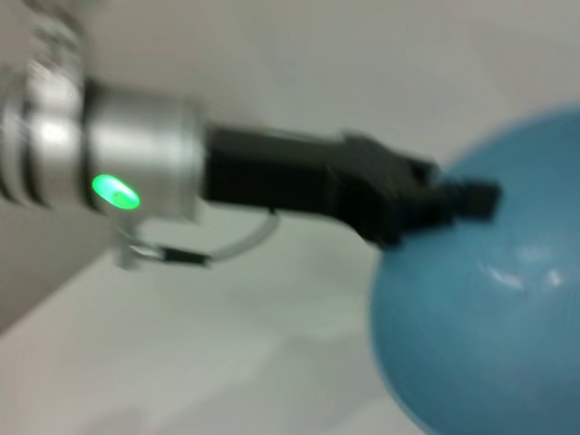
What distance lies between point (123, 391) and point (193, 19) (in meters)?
0.418

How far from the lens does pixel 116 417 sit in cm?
48.7

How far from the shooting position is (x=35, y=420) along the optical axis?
0.525 metres

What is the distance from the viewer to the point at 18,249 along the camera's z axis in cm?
68.8

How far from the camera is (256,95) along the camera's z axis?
0.682 metres

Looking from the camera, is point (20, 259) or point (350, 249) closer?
point (350, 249)

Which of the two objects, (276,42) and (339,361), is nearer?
(339,361)

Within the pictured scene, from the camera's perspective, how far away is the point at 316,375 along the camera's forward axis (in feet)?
1.421

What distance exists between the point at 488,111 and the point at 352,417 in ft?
0.899

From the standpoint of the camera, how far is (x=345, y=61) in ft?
1.766

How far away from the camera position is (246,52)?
2.071 ft

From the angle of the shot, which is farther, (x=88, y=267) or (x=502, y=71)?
(x=88, y=267)

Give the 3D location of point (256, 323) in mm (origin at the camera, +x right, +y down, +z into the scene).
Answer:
(-36, 96, 500)

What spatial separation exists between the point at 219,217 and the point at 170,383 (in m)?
0.217

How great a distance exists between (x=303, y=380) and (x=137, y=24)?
1.744 ft

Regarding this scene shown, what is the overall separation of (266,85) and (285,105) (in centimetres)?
3.2

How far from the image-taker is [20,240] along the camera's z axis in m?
0.685

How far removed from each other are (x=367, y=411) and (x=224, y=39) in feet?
1.461

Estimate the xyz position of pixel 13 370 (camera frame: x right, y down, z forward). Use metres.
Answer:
(-0.304, 0.163, 0.596)

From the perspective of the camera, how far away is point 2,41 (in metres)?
0.850

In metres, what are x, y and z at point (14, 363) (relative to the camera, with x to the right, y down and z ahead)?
(-0.307, 0.158, 0.603)
